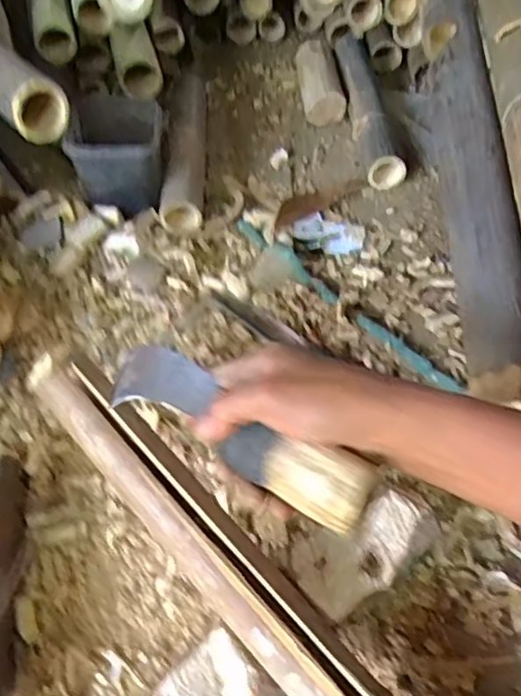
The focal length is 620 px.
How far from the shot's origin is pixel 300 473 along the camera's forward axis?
0.357 metres

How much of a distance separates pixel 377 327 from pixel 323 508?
1.232ft

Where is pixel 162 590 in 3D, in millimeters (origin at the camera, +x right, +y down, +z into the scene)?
(-88, 217, 556)

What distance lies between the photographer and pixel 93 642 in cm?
53.4

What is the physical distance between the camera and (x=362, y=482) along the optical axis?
13.29 inches

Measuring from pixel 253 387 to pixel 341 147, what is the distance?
626 mm

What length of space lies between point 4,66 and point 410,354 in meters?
0.549

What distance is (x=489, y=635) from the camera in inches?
20.50

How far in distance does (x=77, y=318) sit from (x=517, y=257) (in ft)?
1.600

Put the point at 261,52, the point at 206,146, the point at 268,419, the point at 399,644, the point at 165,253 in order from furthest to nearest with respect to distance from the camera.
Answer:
the point at 261,52 > the point at 206,146 > the point at 165,253 > the point at 399,644 > the point at 268,419

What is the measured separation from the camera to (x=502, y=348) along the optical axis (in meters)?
0.460

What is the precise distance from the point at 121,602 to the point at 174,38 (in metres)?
0.803

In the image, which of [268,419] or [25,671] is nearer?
[268,419]

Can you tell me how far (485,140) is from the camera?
21.84 inches

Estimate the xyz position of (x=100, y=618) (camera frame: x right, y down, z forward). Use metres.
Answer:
(-0.140, 0.237, 0.545)

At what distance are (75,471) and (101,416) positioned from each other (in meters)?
0.128

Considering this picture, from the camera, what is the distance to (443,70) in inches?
24.37

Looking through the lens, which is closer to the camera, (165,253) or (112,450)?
(112,450)

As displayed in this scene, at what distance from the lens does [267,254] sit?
779 mm

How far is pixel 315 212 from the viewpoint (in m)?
0.811

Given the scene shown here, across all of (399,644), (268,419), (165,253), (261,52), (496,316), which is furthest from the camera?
(261,52)

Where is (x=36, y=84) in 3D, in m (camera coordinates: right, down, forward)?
(-0.239, -0.281, 0.666)

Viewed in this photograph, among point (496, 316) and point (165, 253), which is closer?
point (496, 316)
